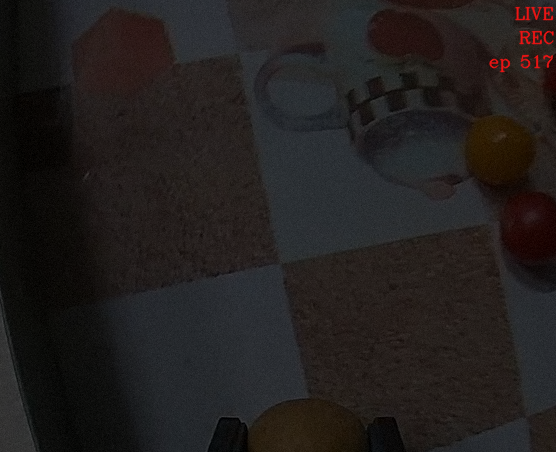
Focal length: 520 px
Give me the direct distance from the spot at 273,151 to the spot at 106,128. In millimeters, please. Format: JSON {"result_mm": 48}
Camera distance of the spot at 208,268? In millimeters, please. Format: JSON {"result_mm": 138}
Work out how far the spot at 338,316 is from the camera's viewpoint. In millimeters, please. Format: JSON {"result_mm": 141}
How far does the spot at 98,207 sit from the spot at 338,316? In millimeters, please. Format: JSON {"result_mm": 72}
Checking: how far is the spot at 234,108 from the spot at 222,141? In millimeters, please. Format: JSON {"result_mm": 11}
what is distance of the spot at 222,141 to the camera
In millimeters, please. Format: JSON {"result_mm": 146}
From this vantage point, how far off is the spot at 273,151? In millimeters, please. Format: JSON {"result_mm": 147}
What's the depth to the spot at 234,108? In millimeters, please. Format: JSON {"result_mm": 148}
